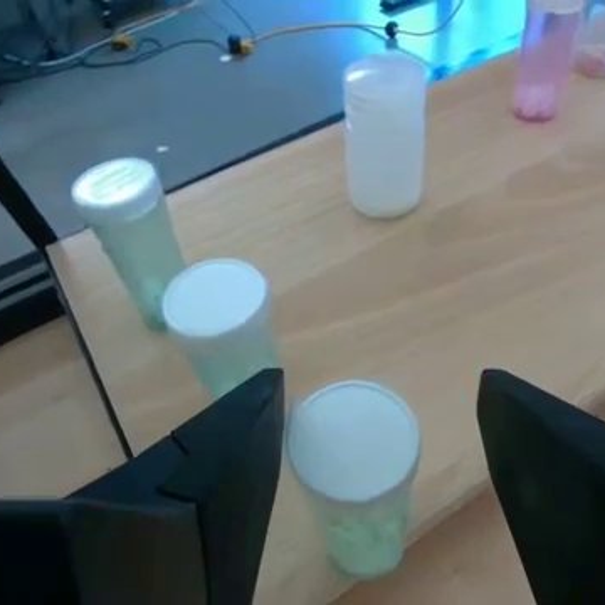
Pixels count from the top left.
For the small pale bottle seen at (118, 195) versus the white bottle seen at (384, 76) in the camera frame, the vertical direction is down.
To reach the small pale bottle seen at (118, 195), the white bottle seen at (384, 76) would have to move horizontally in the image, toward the left.
